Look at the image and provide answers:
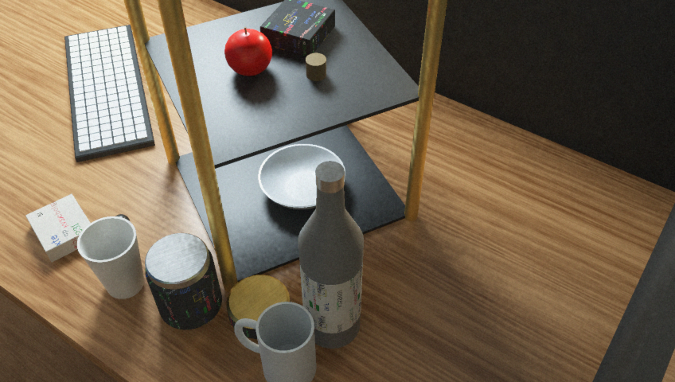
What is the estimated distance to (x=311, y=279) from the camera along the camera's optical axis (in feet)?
2.541

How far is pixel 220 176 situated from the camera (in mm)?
1081

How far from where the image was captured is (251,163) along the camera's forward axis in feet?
3.609

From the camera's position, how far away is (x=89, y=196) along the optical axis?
1060 mm

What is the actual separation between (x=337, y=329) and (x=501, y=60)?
0.539 meters

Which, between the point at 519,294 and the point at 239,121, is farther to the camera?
the point at 519,294

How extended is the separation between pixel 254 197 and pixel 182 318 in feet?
0.811

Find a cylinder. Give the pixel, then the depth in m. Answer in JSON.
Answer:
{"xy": [316, 67], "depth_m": 0.853}

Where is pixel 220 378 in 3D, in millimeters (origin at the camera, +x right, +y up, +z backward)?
(-150, -240, -854)

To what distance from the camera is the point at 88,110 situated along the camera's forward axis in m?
1.173

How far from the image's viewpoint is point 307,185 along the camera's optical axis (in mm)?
1061

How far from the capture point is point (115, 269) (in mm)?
868

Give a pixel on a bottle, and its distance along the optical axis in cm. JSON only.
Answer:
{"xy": [332, 262], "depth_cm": 74.0}

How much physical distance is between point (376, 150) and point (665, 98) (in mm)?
448

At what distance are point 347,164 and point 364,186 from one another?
0.056 m

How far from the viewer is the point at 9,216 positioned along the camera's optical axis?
1034 mm

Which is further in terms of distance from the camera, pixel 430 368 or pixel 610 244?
pixel 610 244

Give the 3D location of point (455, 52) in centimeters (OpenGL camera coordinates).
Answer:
(20.3, 23.8, -114.2)

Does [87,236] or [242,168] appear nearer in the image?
[87,236]
